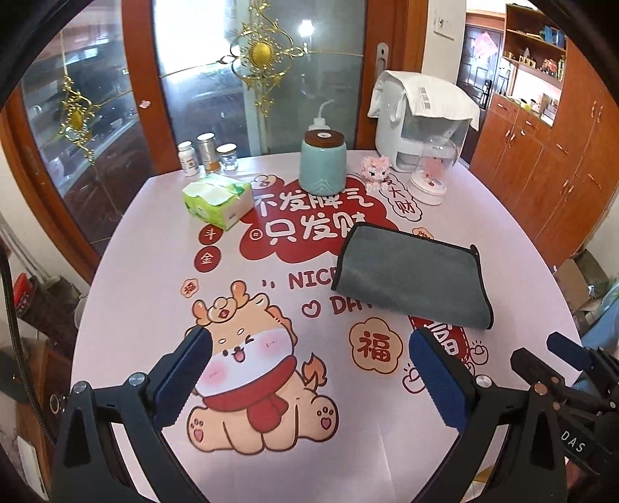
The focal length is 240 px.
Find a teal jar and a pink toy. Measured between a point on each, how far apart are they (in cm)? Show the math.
Teal jar: at (323, 163), depth ≈ 47.4 cm
Pink toy: at (373, 172), depth ≈ 53.1 cm
Difference across the image ≈ 12.6 cm
Depth difference = 53.1 − 47.4 = 5.7 cm
Distance = √(difference across the image² + depth difference²) = √(12.6² + 5.7²) = 13.8 cm
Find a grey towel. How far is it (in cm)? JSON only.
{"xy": [412, 273], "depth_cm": 39.6}
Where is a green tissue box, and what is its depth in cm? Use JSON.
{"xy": [217, 199], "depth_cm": 43.6}
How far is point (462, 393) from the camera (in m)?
0.06
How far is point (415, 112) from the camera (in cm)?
44.4
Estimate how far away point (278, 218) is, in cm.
49.6
